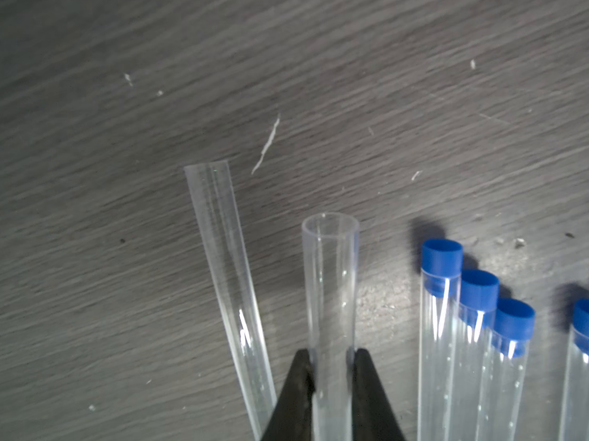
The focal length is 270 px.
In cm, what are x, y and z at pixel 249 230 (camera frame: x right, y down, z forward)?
(-1.9, 0.4, 11.7)

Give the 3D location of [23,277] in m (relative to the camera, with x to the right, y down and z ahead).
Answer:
(-0.122, 0.024, 0.135)

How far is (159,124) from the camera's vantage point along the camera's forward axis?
0.111m

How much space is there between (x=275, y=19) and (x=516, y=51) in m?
0.089

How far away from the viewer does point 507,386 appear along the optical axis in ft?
0.394

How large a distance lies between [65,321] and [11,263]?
0.033 m

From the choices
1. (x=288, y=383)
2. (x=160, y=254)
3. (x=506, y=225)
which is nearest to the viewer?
(x=288, y=383)

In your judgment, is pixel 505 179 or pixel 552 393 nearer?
pixel 505 179

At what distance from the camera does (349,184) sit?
4.22 inches

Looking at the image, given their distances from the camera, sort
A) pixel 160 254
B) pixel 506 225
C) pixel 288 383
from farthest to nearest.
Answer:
pixel 160 254
pixel 506 225
pixel 288 383

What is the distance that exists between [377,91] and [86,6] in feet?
0.360

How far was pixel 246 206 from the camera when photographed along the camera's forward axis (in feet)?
0.377

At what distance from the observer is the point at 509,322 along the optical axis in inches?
3.92

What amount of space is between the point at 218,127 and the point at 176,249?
54 millimetres

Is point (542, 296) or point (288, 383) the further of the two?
point (542, 296)

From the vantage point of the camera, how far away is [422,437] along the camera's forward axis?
13.3 centimetres

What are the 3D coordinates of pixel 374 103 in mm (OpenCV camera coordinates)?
(31, -42, 99)

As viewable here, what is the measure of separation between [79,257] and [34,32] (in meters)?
0.083

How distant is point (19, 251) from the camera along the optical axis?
0.132 m

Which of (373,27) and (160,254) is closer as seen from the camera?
(373,27)

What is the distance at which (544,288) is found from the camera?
107mm

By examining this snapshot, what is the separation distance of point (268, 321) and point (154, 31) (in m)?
0.119

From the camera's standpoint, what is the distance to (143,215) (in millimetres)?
121
